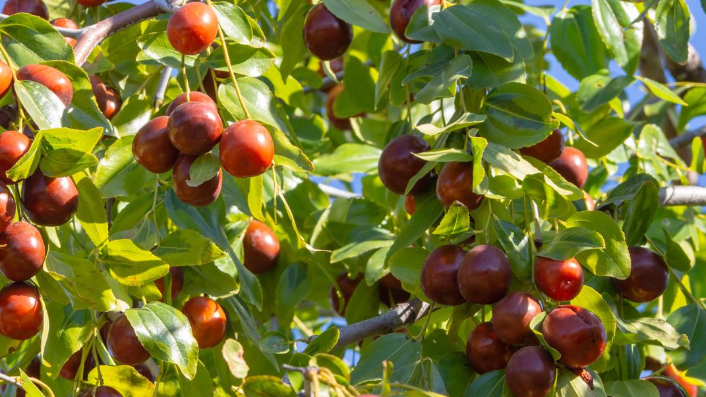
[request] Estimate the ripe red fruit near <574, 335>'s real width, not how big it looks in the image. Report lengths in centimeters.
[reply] A gripper closing on the ripe red fruit near <574, 335> needs an opening of about 2.6 centimeters.
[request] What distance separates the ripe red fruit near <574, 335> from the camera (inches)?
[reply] From the lens, the ripe red fruit near <574, 335> is about 26.6 inches away.
